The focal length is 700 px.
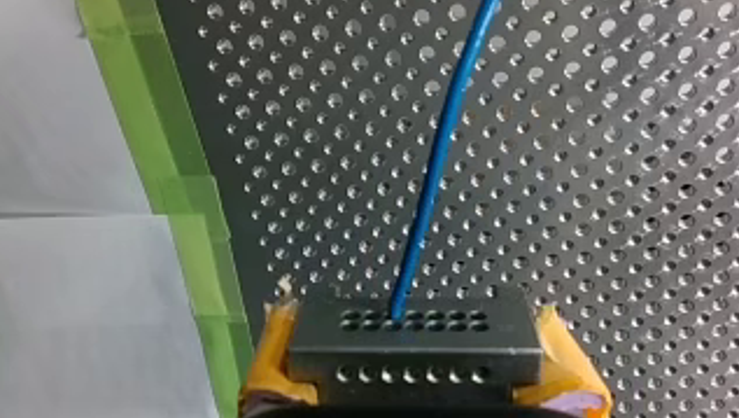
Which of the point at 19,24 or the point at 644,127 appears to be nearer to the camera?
the point at 644,127

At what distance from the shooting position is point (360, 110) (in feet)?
1.403

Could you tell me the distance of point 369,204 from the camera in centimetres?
45.5

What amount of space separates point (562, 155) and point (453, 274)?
0.107m

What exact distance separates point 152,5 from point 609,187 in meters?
0.292

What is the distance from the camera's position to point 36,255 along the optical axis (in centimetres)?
53.0

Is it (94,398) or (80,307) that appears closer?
(80,307)

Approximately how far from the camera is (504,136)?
416 mm

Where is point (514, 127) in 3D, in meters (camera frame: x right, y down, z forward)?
(0.086, -0.048, 0.413)

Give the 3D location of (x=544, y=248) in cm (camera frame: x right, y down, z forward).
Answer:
(11.2, 2.5, 44.2)

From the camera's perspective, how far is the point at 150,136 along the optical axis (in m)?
0.464

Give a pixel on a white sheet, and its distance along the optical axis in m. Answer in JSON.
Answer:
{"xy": [26, 318], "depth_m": 0.567}

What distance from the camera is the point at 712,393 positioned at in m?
0.463

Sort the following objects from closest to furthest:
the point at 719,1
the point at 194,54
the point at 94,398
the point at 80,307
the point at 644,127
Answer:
the point at 719,1 < the point at 644,127 < the point at 194,54 < the point at 80,307 < the point at 94,398

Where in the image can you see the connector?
(416, 337)

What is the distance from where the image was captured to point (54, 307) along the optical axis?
55.4cm

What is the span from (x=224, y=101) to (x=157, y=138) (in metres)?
0.055

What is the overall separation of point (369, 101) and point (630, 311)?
21.6cm

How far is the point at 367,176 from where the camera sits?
0.448 metres
